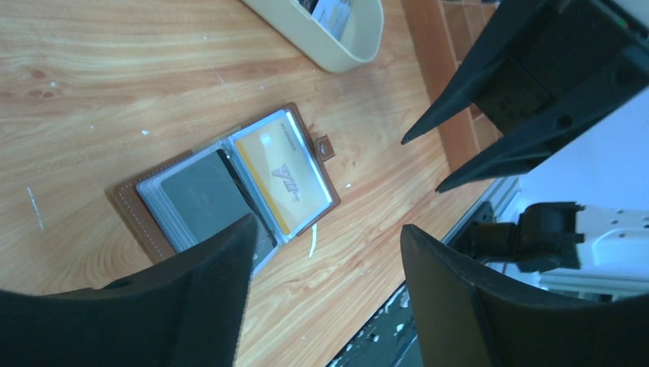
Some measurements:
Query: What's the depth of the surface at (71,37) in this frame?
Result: around 7.5 inches
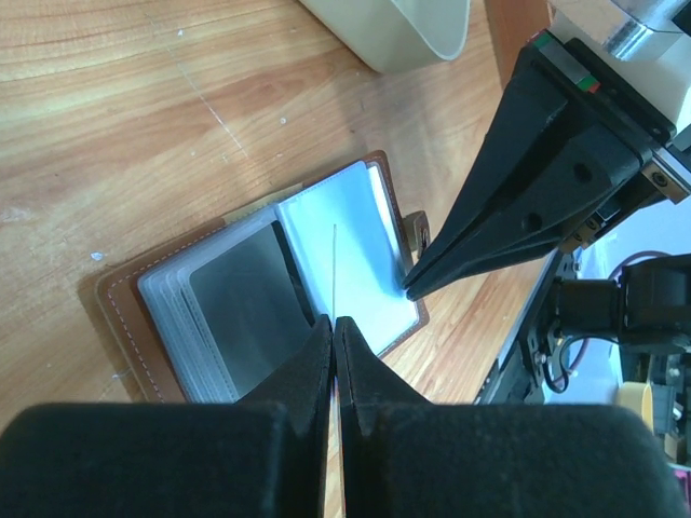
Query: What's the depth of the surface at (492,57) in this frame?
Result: around 16.4 inches
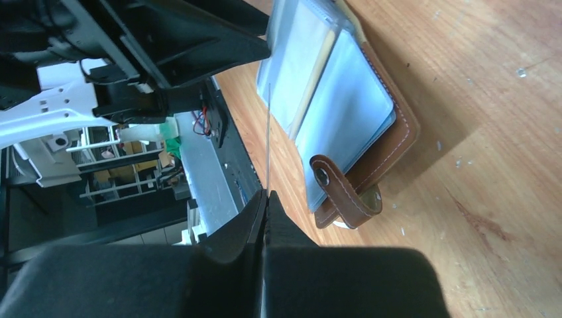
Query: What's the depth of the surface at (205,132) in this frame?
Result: around 19.6 inches
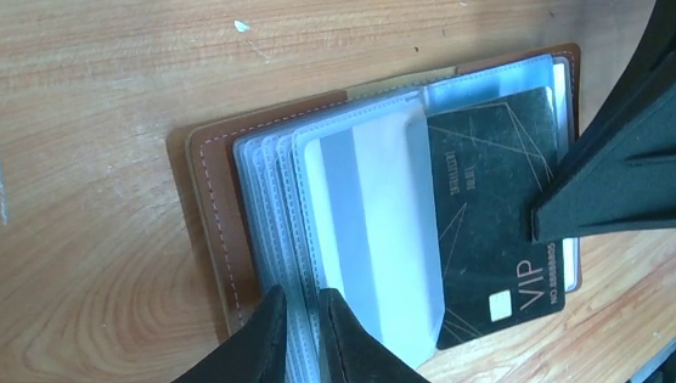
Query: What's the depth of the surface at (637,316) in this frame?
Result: around 13.4 inches
